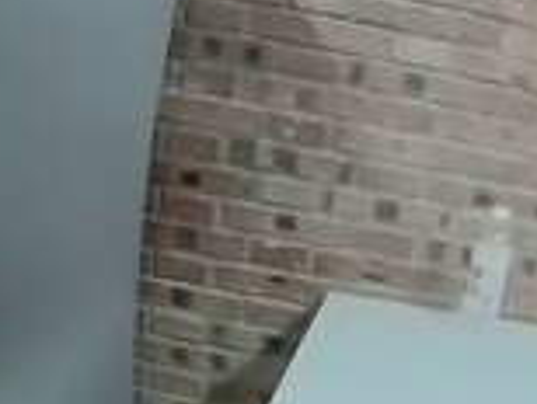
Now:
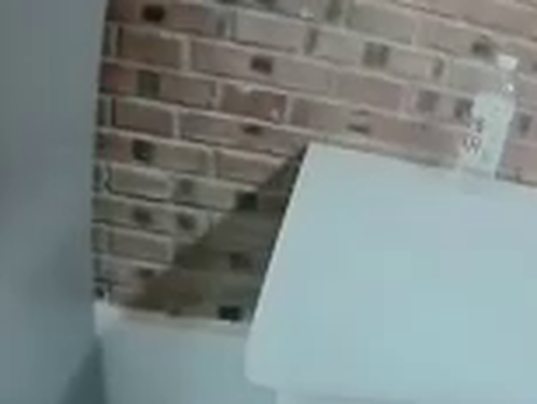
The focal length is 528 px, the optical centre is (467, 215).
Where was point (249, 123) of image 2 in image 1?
[274, 274]
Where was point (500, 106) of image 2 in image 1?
[497, 253]
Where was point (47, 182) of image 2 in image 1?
[91, 327]
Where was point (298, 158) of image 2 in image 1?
[317, 305]
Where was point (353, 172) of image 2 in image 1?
[367, 315]
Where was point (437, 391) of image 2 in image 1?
out of view
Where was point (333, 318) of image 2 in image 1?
out of view
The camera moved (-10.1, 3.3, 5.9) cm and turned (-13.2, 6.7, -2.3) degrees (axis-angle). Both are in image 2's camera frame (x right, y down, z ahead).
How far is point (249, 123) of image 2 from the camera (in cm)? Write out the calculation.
Match in image 1: (274, 274)
Lens distortion: too large to triangulate
Depth ≈ 82.9 cm
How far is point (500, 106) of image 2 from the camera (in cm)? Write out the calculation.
Match in image 1: (497, 253)
Lens distortion: small
Without the rotation = (497, 253) rotated by (13.2, -6.7, 2.3) degrees = (436, 130)
Disparity in x = 436 - 500 = -64 px
Pixels from centre = 436 - 467 = -31 px
Depth = (focal length × move right - pixels from centre × move ahead) / disparity = (528 × (-10.1) - (-31) × 5.9) / (-64) = (-5332.8 - (-182.9)) / (-64) = -5149.9 / (-64) = 80.5 cm
